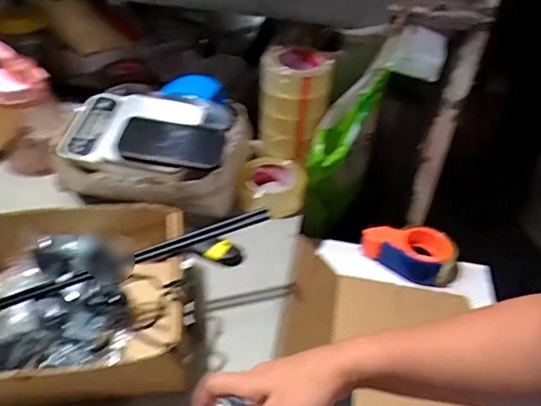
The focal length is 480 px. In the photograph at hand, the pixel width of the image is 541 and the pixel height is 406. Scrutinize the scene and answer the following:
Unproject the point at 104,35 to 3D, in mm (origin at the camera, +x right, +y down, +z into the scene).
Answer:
(-412, -416, 1180)

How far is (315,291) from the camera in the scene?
0.74 metres

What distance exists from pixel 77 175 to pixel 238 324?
36.0 centimetres

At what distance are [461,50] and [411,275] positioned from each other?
0.38m

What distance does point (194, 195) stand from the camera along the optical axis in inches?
29.07

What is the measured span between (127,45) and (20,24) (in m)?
0.26

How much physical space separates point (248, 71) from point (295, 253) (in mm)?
516

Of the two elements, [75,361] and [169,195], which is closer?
[75,361]

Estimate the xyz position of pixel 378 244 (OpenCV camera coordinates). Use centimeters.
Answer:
(18.2, 7.0, 80.2)

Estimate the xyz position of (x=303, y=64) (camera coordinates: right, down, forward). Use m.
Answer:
(0.057, -0.238, 0.813)

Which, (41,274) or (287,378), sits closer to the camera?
(287,378)

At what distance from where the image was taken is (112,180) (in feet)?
2.49

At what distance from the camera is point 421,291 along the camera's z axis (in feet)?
2.58

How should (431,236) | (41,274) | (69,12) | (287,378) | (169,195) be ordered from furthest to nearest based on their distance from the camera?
1. (69,12)
2. (431,236)
3. (169,195)
4. (41,274)
5. (287,378)

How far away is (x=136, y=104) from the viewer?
0.81 m

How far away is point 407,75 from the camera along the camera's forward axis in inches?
29.96

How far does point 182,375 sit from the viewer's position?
526 millimetres

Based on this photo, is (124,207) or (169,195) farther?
(169,195)

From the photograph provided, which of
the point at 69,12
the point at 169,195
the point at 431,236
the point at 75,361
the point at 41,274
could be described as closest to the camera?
the point at 75,361

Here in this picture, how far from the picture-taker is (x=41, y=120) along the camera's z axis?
969mm

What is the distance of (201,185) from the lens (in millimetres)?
720

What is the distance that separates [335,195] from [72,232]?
49.3 centimetres

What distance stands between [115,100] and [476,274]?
69.8 centimetres
